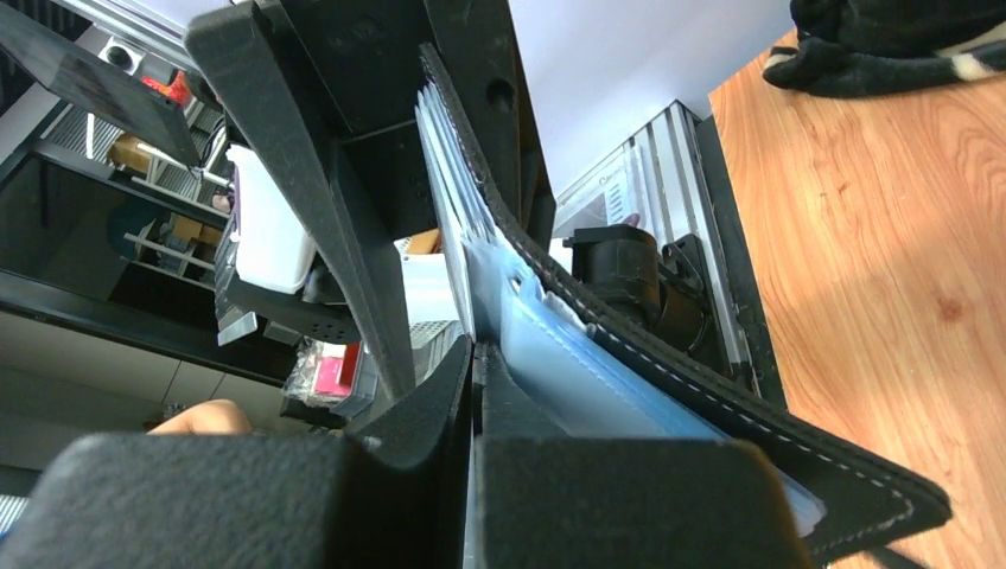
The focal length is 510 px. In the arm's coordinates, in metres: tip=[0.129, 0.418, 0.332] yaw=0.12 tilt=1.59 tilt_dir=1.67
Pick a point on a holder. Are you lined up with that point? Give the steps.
Holder: pixel (664, 368)
Where the gripper would land, going straight down: (911, 541)
Offset right in the picture ≈ 0.054 m, ignoring height (the point only appears left of the landing spot because of the viewpoint)
Offset up in the picture ≈ -0.031 m, ignoring height (the point only appears above the landing spot because of the viewpoint)
Picture right, in the arm's axes = (cos(yaw), sin(yaw)) = (cos(0.12), sin(0.12)) = (0.993, 0.120)
Picture up, in the arm's axes = (-sin(yaw), cos(yaw)) = (-0.120, 0.993)
Move = offset right * picture right + offset up * picture up = 0.054 * (0.993, 0.120) + (-0.031) * (-0.120, 0.993) = (0.057, -0.024) m
Goal = tip + move = (0.129, 0.418) + (0.057, -0.024) = (0.186, 0.394) m
Distance to move = sqrt(0.057^2 + (-0.024)^2) = 0.062 m
Lined up (within 0.02 m)? 0.062 >= 0.02, so no
